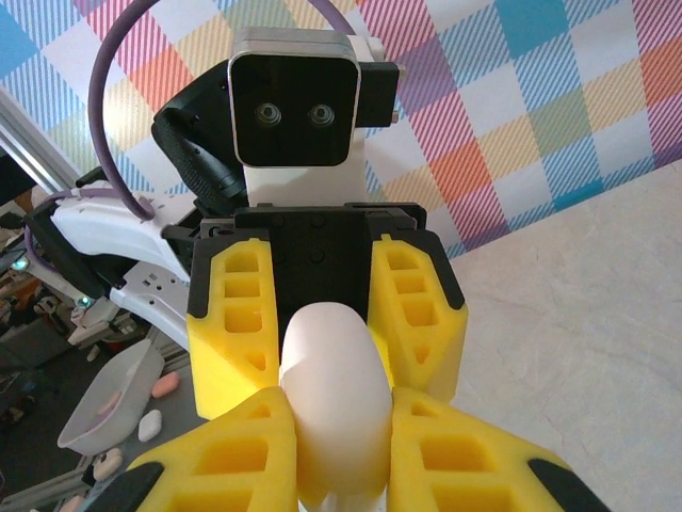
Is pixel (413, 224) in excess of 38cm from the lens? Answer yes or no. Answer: no
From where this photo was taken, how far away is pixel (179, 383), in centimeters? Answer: 85.1
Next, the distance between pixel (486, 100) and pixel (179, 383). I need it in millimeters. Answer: 776
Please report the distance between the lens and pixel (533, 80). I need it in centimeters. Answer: 64.5
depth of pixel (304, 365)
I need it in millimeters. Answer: 85
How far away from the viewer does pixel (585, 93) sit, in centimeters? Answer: 65.8
